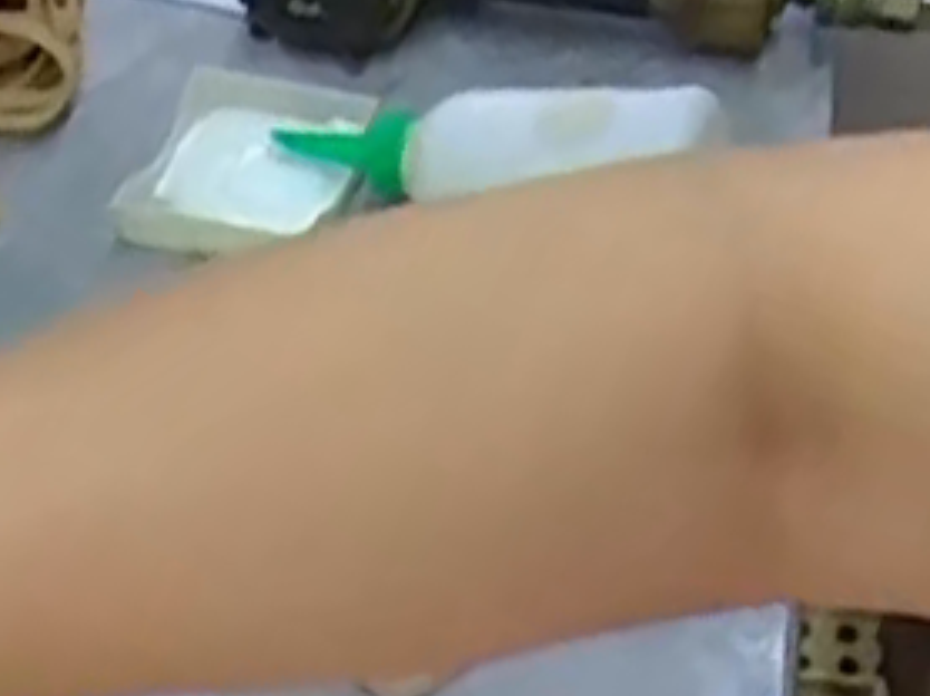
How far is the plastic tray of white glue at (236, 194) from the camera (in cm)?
67.1
